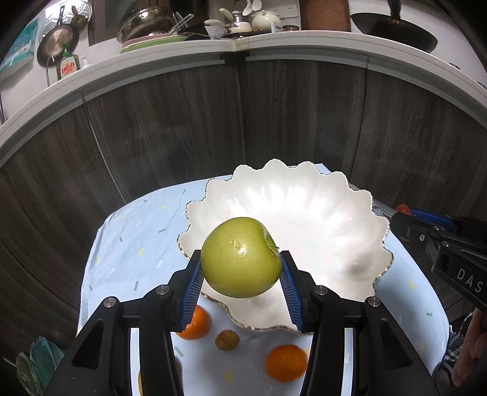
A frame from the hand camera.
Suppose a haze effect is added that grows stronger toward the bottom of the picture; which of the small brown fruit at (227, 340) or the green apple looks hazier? the small brown fruit
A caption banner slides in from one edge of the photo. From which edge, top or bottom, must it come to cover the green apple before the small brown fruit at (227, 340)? top
